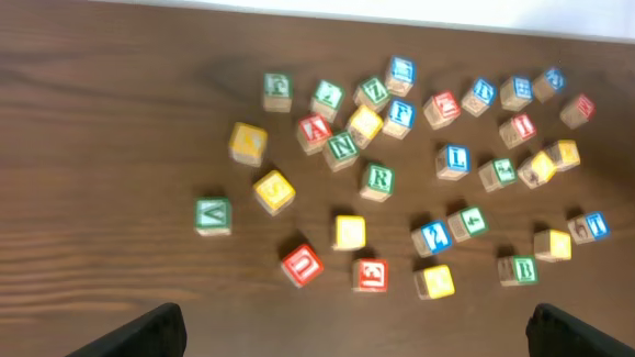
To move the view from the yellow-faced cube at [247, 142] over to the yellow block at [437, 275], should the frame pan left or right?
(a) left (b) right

b

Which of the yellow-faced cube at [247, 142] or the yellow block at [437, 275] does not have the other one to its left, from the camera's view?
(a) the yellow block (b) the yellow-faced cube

b

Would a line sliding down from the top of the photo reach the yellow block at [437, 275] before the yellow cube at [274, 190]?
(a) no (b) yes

a

